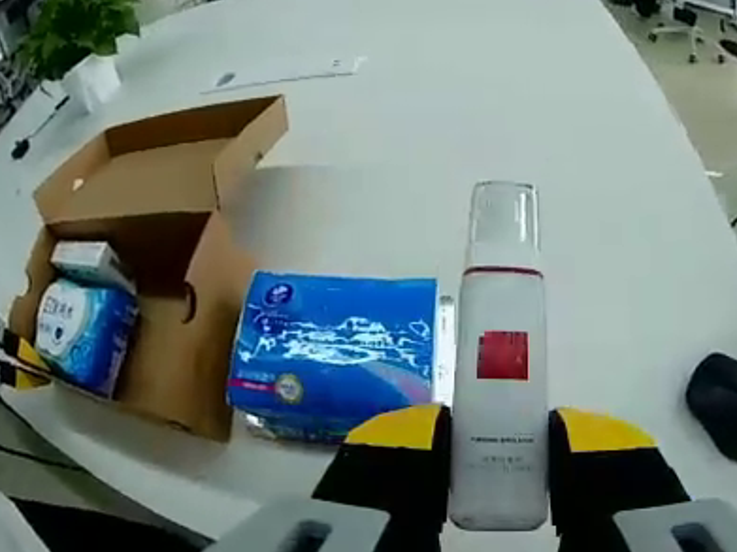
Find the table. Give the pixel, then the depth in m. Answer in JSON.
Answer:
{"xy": [455, 74], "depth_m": 0.488}

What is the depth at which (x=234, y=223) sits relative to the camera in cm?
41.0

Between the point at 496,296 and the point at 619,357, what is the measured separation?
21.6 centimetres

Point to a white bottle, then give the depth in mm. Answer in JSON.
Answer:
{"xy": [502, 347], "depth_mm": 101}

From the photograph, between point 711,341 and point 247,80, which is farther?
point 247,80

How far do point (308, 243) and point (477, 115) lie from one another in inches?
9.75

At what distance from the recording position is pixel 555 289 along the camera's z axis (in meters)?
0.295

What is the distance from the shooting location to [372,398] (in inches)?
8.80

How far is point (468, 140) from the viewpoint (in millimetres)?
407

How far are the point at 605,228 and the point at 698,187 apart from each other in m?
0.145

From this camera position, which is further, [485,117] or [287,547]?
[485,117]

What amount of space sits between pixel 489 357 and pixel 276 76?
61.1 centimetres

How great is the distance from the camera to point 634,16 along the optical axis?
2.028 meters

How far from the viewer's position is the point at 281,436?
279 millimetres

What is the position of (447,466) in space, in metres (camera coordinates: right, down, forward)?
(0.017, 0.049, 0.093)

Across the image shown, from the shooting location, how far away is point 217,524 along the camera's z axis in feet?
0.842

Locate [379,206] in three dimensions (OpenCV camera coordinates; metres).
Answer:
(0.010, -0.066, 0.380)

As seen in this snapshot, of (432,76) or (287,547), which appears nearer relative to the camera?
(287,547)

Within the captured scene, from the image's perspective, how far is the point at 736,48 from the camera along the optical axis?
164.1 centimetres
